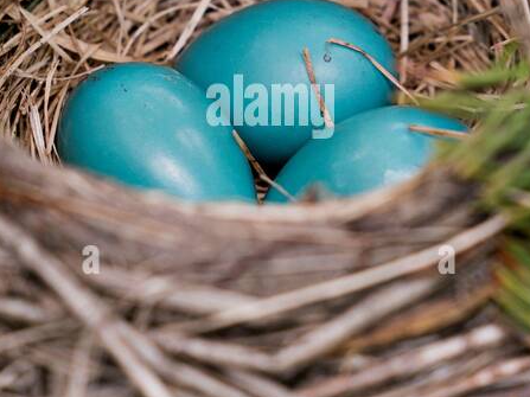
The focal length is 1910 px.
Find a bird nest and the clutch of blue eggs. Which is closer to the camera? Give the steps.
Bird nest: at (99, 317), depth ≈ 19.1 cm
Clutch of blue eggs: at (263, 98), depth ≈ 26.1 cm
Compare the depths: 19.1 < 26.1
Answer: bird nest
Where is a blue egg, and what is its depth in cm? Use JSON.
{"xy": [280, 71], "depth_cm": 26.1}
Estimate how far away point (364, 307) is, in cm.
19.4
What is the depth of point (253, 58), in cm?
26.2
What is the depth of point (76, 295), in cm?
19.2
